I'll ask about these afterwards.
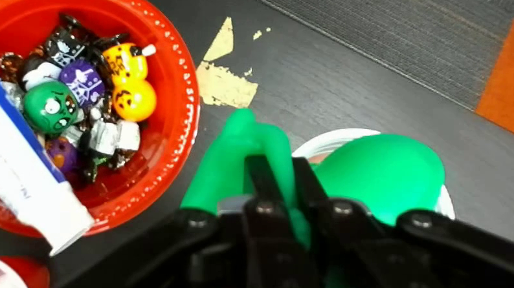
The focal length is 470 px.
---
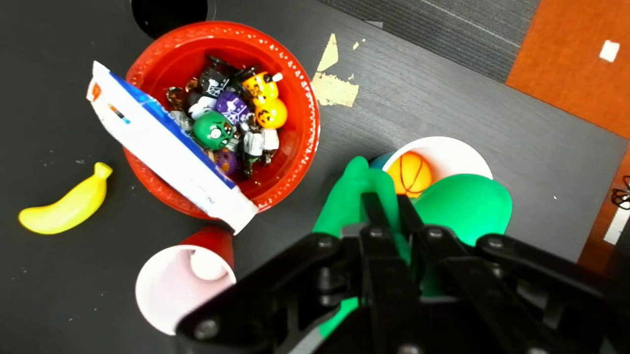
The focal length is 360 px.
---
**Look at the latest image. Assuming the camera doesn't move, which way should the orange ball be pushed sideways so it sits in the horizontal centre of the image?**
left

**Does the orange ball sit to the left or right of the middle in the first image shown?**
left

